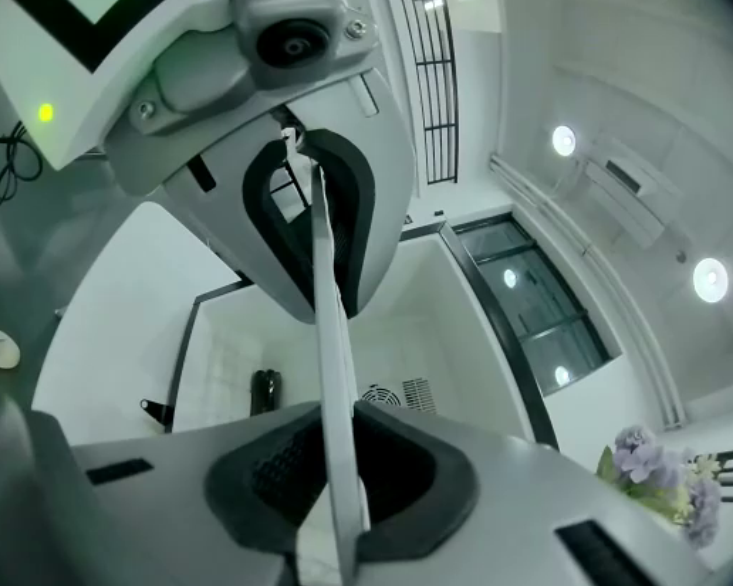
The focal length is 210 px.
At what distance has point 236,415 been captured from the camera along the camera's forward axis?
31.8cm

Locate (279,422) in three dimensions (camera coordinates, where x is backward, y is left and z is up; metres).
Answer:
(-0.059, 0.028, -0.042)

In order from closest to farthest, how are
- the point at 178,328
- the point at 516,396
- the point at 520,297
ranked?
the point at 516,396, the point at 178,328, the point at 520,297

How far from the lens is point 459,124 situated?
3469 mm

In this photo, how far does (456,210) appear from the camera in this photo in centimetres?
404.5

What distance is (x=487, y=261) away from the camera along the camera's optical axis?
3.708 metres

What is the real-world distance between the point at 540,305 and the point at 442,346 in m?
3.848

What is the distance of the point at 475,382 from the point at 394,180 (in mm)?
256

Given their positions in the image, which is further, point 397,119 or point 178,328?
point 178,328

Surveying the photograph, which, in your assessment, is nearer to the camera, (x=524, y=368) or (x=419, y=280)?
(x=524, y=368)

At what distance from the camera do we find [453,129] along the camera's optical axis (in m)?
3.562

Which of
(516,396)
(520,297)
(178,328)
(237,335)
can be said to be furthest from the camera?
(520,297)

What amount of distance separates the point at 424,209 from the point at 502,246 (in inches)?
67.74

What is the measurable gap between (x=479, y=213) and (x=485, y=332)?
4626 millimetres

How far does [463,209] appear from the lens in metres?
4.025

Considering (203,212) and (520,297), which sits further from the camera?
(520,297)

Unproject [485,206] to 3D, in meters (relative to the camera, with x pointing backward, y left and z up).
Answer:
(-3.928, -2.424, 1.746)

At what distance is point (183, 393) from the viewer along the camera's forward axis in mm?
235

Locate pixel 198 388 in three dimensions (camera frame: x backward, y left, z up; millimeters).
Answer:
(-261, 261, -151)

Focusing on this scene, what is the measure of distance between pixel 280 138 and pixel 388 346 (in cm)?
40.3

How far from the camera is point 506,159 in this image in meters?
3.936

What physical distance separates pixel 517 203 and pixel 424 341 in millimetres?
4893

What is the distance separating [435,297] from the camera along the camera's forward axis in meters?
0.341
